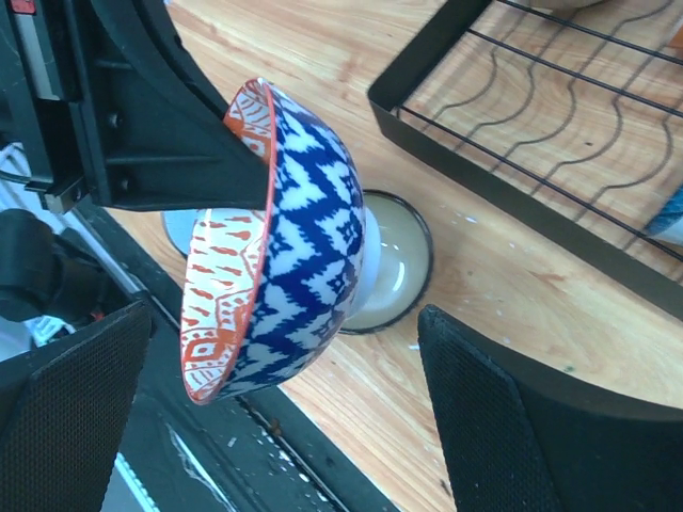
The surface at [671, 450] and the surface at [417, 470]: which one is nearer to the camera?
Answer:
surface at [671, 450]
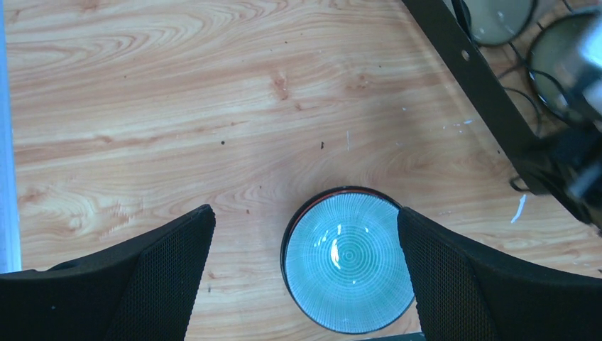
The surface at [468, 76] and the surface at [423, 87]: which one is nearer to the camera?
Answer:
surface at [468, 76]
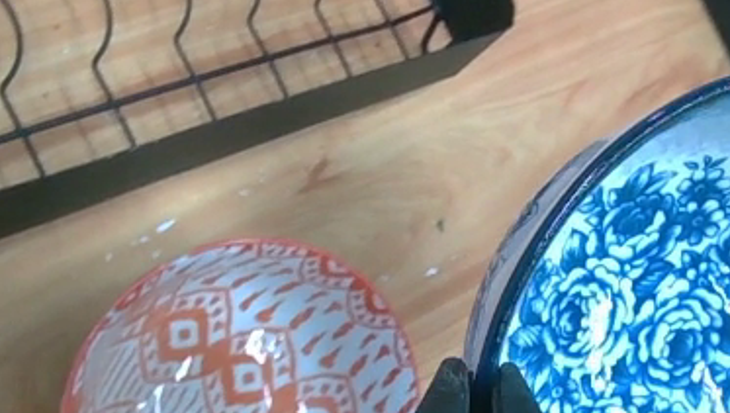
The surface at [574, 314] and the surface at [306, 190]: which one is nearer to the camera?
Answer:
surface at [574, 314]
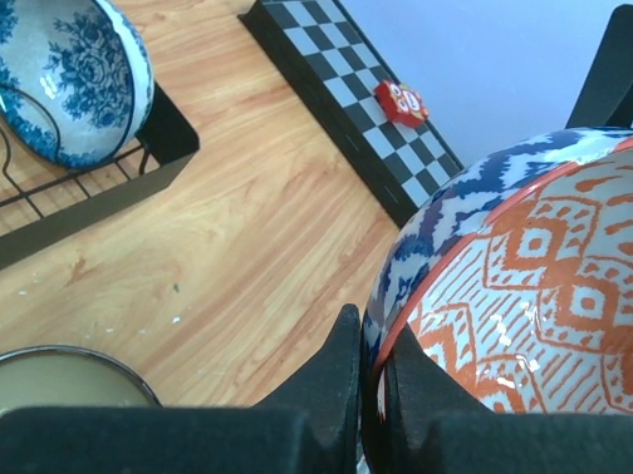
The surface at [52, 301] and the surface at [255, 346]: which one is nearer to the camera?
Answer:
surface at [52, 301]
